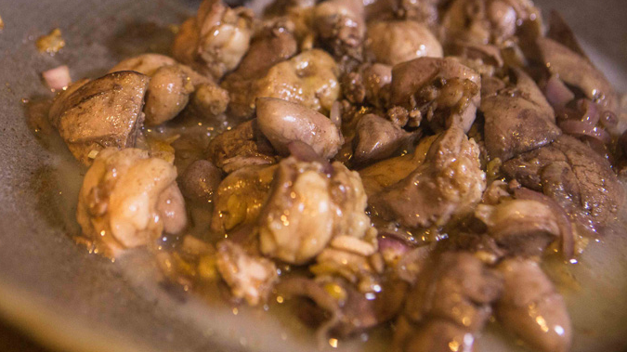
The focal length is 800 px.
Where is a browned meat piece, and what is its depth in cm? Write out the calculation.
Position in the image: (570, 179)
Opposite edges: (521, 154), (620, 204)
Size in the image = sqrt((620 - 521)^2 + (204 - 154)^2) = 111 px
Real size: about 4.7 cm
Depth = focal length * real size / size in the image = 800 * 4.7 / 111 = 33.9 cm
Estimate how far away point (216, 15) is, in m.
0.389
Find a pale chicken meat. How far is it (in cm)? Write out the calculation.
Position in the image: (436, 185)
Opposite edges: (386, 220), (478, 151)
Size in the image = sqrt((478 - 386)^2 + (220 - 151)^2) = 115 px
Real size: about 4.6 cm
Depth = focal length * real size / size in the image = 800 * 4.6 / 115 = 32.0 cm
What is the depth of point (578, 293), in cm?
31.7
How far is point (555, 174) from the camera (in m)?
0.336
